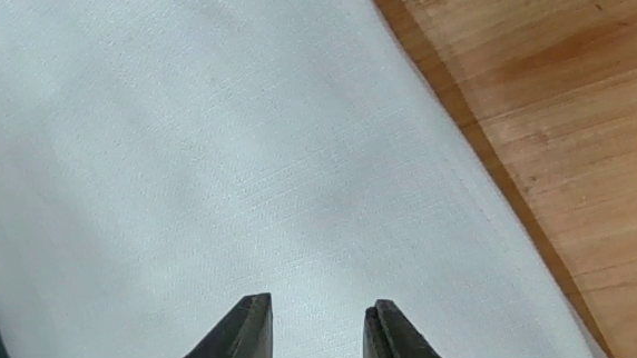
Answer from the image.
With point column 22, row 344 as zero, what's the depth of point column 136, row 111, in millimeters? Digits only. -81
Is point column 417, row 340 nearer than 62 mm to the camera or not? no
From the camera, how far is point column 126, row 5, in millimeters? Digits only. 218
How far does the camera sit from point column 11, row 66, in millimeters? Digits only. 247
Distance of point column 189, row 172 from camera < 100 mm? no
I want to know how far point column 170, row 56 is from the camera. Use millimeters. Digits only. 220
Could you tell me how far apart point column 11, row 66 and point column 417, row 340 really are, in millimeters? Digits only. 192
